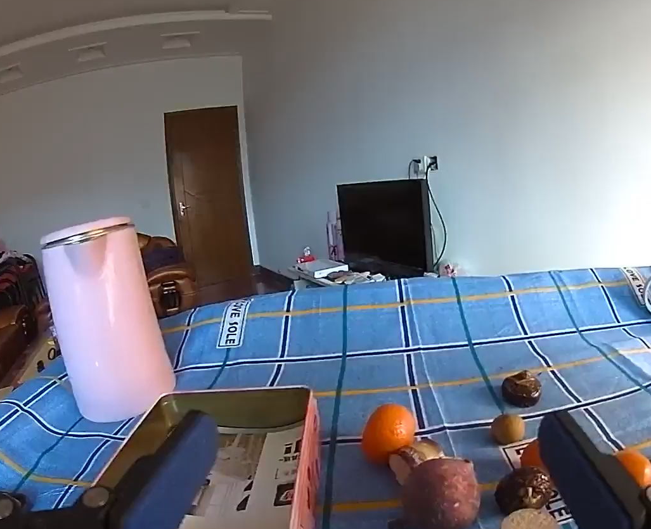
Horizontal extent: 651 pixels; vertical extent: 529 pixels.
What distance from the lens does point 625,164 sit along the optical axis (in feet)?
3.241

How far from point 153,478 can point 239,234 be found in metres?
4.636

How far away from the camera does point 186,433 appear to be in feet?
0.290

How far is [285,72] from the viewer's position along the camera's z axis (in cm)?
318.6

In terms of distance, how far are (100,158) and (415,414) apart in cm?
437.0

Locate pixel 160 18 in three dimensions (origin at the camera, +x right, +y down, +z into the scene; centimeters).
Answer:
(-162.5, -234.4, 288.9)

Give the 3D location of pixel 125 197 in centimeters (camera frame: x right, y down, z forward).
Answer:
(-220.1, -76.1, 380.4)

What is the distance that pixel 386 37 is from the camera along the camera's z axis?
193.9 centimetres

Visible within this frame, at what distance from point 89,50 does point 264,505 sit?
4.346 metres

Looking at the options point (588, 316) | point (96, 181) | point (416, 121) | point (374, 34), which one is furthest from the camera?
point (96, 181)

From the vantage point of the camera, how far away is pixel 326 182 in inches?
112.12

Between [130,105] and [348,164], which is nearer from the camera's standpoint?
[348,164]

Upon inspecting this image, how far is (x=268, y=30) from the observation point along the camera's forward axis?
337.5cm

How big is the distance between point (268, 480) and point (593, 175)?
1.386 meters

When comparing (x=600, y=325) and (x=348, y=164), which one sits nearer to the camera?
(x=600, y=325)

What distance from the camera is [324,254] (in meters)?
3.073

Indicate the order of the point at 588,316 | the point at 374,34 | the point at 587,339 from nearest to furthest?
1. the point at 587,339
2. the point at 588,316
3. the point at 374,34

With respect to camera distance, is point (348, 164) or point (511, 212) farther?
point (348, 164)

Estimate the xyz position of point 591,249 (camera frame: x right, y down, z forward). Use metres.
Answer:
(0.956, -0.075, 1.167)

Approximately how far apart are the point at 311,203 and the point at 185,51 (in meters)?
2.517

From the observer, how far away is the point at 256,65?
3.794m

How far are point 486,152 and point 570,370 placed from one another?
1395 mm

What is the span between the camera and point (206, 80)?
13.365ft
